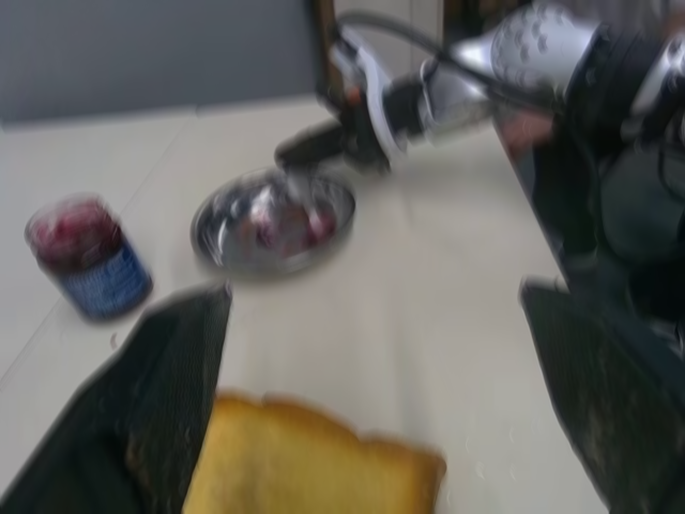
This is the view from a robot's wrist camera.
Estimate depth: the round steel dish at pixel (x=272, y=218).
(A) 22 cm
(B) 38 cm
(B)
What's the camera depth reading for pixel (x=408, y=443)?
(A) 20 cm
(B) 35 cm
(A)
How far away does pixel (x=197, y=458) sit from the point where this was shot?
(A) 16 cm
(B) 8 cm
(B)
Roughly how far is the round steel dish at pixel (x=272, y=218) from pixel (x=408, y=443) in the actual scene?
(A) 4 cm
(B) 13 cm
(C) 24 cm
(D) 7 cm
(C)
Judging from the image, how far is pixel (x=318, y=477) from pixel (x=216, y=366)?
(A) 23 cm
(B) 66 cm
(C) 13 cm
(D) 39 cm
(C)
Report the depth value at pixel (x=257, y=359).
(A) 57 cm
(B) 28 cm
(B)
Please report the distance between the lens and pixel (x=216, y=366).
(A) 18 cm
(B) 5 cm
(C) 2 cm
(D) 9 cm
(D)
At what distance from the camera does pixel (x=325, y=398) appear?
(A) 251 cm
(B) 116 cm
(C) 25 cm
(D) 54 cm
(C)
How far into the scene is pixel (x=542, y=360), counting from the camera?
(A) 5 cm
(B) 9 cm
(B)
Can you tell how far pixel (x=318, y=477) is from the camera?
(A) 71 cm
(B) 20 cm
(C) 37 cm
(B)
